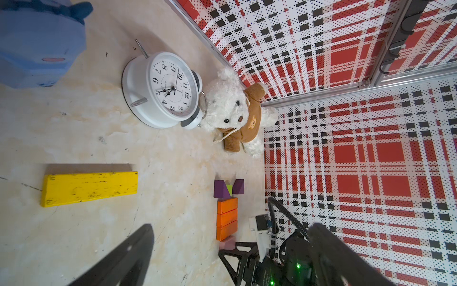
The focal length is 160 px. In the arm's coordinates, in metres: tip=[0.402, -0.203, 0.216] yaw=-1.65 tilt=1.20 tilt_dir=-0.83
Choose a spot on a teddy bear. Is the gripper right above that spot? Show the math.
Teddy bear: at (235, 112)
Going straight down, the gripper lands at: (84, 213)
Offset right in the image ~ 0.202 m
Offset up in the image ~ 0.183 m
Image right, in the arm's axes = (cos(yaw), sin(yaw)) = (cos(-1.65), sin(-1.65)) = (-0.079, -0.997)
Image up, in the arm's axes = (-sin(yaw), cos(yaw)) = (0.997, -0.079)
Move = offset right * image right + offset up * image up = 0.202 * (-0.079, -0.997) + 0.183 * (0.997, -0.079) = (0.166, -0.216) m
Target = tip + move = (0.402, -0.203) + (0.166, -0.216) = (0.568, -0.419) m
Length of the move = sqrt(0.166**2 + (-0.216)**2) = 0.272 m
Lined up (within 0.02 m)? 0.272 >= 0.02, so no
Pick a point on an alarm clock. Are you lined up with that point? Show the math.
Alarm clock: at (161, 84)
Going straight down, the gripper lands at: (84, 213)
Offset right in the image ~ 0.041 m
Offset up in the image ~ 0.171 m
Image right, in the arm's axes = (cos(yaw), sin(yaw)) = (cos(-1.65), sin(-1.65)) = (-0.079, -0.997)
Image up, in the arm's axes = (-sin(yaw), cos(yaw)) = (0.997, -0.079)
Move = offset right * image right + offset up * image up = 0.041 * (-0.079, -0.997) + 0.171 * (0.997, -0.079) = (0.167, -0.054) m
Target = tip + move = (0.402, -0.203) + (0.167, -0.054) = (0.569, -0.257) m
Length of the move = sqrt(0.167**2 + (-0.054)**2) = 0.176 m
Lined up (within 0.02 m)? 0.176 >= 0.02, so no
